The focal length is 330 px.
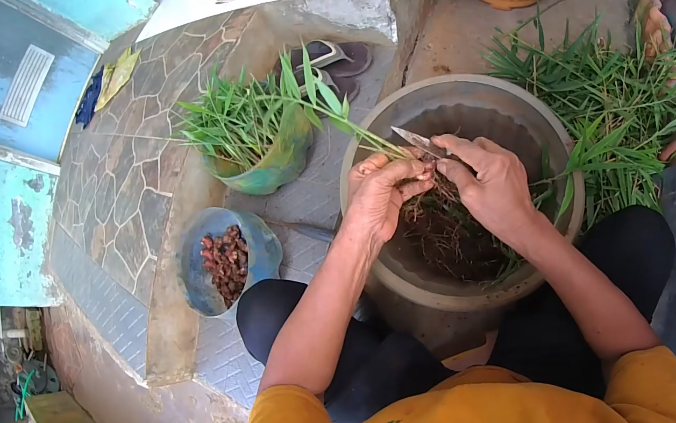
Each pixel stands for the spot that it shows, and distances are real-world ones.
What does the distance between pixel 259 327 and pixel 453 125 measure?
51.5 centimetres

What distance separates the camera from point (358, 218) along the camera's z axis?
349 millimetres

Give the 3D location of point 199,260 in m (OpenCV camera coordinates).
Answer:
(-0.352, 0.113, 0.776)

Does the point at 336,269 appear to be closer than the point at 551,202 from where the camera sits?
Yes

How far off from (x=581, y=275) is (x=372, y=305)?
0.552 metres

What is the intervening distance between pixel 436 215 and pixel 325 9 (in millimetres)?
572

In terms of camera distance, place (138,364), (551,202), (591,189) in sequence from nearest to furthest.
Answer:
(551,202) < (591,189) < (138,364)

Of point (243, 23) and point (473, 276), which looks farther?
point (243, 23)

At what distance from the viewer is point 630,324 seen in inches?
8.90

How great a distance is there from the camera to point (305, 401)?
311mm

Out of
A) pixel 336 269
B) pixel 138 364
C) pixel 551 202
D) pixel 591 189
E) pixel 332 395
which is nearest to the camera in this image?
pixel 336 269

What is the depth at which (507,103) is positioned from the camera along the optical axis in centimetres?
50.1

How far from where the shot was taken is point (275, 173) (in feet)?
2.271

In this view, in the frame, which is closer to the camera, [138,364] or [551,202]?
[551,202]

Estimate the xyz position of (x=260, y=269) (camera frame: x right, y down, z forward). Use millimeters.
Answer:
(-154, 109, 632)

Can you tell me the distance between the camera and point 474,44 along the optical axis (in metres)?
0.793

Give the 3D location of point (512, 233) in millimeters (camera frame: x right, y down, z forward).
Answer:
(174, 20, 298)

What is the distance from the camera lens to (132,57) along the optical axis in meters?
1.006

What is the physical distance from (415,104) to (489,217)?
0.332 m

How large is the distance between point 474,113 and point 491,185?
0.345 metres

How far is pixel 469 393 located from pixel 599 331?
6.25 inches

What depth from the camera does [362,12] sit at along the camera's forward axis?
0.686 meters

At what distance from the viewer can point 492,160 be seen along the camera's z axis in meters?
0.294
